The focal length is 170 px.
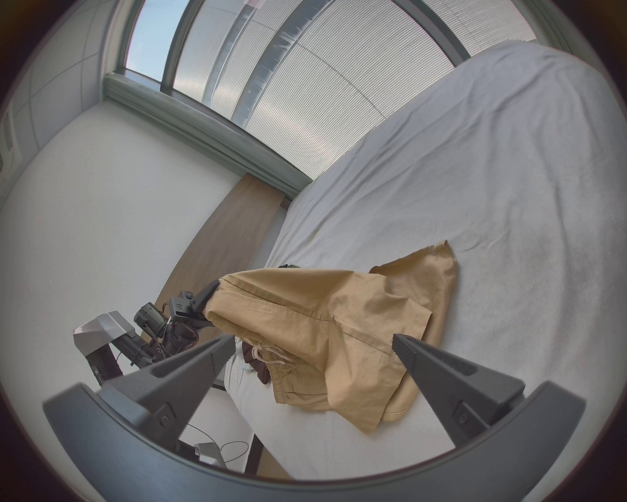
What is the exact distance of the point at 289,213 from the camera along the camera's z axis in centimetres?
127.4

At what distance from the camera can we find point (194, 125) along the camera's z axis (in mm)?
944

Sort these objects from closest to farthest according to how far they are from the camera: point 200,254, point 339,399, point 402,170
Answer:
point 339,399, point 402,170, point 200,254

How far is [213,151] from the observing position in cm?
115.0

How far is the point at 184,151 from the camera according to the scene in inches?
43.30

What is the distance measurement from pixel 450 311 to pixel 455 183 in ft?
0.809

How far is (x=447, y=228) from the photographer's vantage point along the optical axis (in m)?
0.239

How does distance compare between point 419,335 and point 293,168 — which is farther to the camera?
point 293,168

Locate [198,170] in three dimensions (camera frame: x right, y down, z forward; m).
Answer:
(-0.921, -0.654, 1.131)

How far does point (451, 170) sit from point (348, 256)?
31.9 centimetres

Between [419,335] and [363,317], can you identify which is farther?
[363,317]

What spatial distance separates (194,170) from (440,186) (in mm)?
1558

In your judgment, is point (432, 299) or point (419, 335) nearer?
point (419, 335)

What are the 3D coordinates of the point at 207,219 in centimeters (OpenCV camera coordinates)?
(-73.7, -22.1, 105.9)

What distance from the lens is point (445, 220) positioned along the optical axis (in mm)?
248

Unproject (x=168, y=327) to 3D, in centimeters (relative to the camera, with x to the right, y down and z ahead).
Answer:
(-30.1, 15.7, 26.7)

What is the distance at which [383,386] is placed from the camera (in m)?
0.163

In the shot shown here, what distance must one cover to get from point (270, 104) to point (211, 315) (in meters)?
1.363

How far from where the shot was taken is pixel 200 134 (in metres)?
1.015

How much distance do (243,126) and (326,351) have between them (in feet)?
5.138

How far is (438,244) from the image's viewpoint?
0.766ft

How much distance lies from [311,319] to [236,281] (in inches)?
6.35

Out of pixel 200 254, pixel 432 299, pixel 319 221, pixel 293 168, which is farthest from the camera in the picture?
pixel 293 168
